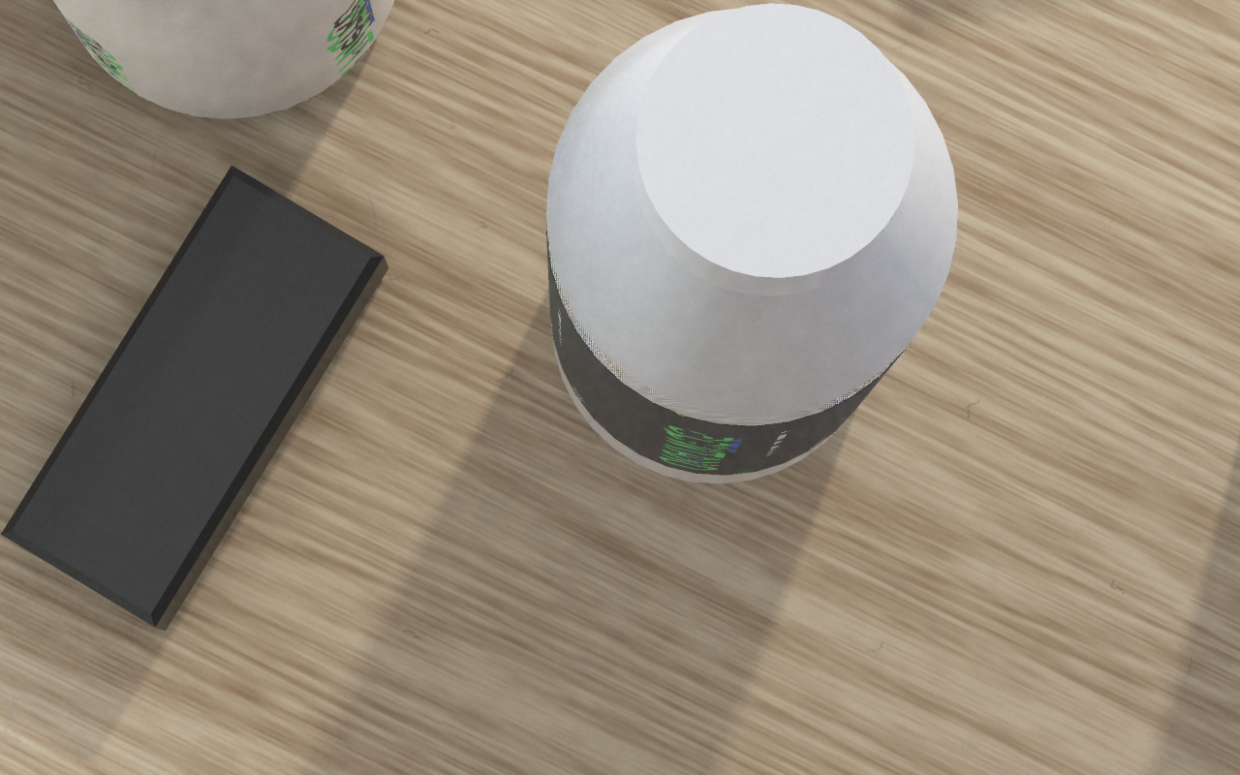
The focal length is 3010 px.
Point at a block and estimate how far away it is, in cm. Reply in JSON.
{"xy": [197, 398], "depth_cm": 44.1}
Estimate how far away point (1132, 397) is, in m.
0.46
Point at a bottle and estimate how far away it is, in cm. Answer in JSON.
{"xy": [742, 238], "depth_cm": 32.2}
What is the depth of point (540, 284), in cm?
45.9
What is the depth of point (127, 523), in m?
0.44
